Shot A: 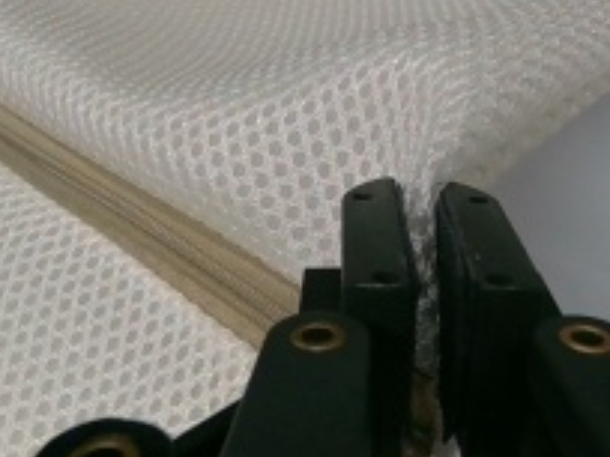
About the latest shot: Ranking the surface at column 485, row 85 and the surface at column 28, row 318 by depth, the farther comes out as the surface at column 28, row 318.
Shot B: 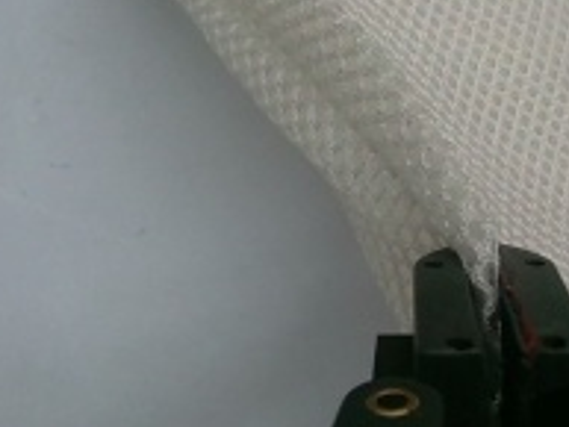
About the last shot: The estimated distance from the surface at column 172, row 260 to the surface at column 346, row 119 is 0.065 m.
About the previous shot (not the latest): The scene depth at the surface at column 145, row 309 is 0.154 m.
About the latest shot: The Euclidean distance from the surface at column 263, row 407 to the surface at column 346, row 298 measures 0.034 m.
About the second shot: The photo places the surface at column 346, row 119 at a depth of 0.140 m.
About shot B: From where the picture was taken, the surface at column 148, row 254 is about 0.178 m away.
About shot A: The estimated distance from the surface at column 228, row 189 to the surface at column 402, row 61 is 0.046 m.
